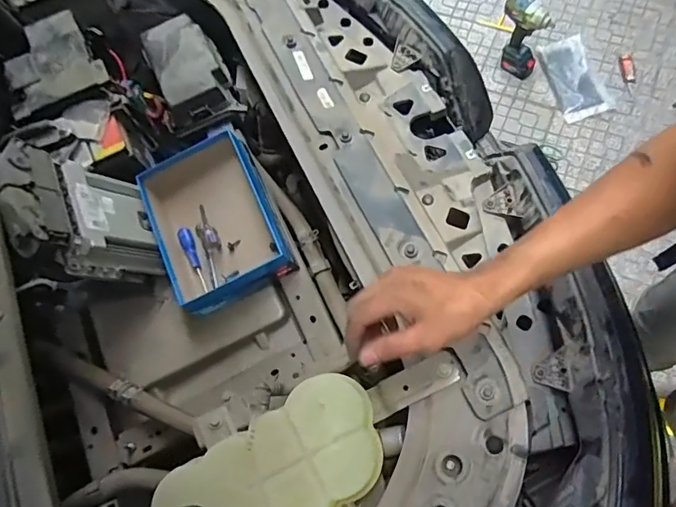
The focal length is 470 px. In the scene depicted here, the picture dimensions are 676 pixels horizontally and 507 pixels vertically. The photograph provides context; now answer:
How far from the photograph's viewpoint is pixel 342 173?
2.234 feet

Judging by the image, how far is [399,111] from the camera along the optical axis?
776 millimetres

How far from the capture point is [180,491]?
483mm

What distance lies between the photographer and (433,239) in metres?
0.639

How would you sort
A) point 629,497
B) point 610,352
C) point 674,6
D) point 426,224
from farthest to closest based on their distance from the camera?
point 674,6, point 426,224, point 610,352, point 629,497

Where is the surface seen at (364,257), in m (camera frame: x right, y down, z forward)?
(0.039, 0.007, 0.643)

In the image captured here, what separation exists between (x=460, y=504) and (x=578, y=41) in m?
1.737

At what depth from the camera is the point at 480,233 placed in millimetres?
672

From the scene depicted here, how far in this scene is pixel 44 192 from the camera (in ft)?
2.145

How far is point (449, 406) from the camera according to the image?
53.8 centimetres

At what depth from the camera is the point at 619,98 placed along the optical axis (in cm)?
154.0

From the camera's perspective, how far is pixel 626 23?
1647 mm

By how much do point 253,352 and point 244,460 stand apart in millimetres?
251

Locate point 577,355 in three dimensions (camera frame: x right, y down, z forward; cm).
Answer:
(31.1, 13.2, 56.6)

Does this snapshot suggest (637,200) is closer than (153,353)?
Yes

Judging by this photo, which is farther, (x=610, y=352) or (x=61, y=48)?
(x=61, y=48)

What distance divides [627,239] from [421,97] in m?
0.480

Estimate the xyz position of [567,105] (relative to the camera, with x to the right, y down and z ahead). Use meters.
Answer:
(0.793, -0.508, 1.558)

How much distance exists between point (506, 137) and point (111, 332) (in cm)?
133.1

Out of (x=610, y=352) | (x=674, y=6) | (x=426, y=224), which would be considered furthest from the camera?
(x=674, y=6)

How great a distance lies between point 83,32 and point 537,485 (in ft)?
3.392

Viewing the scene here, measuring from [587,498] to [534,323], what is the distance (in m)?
0.229
